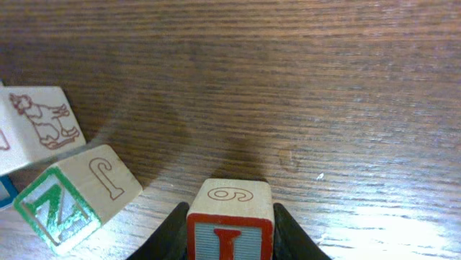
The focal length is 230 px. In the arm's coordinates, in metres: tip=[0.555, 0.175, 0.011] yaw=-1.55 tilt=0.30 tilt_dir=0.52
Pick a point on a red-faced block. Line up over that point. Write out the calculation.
Red-faced block: pixel (231, 211)
Going straight down, the gripper lands at: (227, 215)
Gap right in the picture ≈ 0.003 m
Gap up in the picture ≈ 0.011 m
Picture right, in the arm's axes = (cos(yaw), sin(yaw)) = (cos(-1.55), sin(-1.55)) = (0.021, -1.000)
Picture up, in the arm's axes = (-sin(yaw), cos(yaw)) = (1.000, 0.021)
Move = gap right · picture right + gap up · picture up = 0.003 · (0.021, -1.000) + 0.011 · (1.000, 0.021) = (0.011, -0.003) m
Goal = tip + move = (0.555, 0.175) + (0.011, -0.003) = (0.566, 0.172) m
Distance to move = √(0.011² + (-0.003)²) = 0.011 m
Lined up before moving (within 0.02 m)? 0.011 < 0.02, so yes
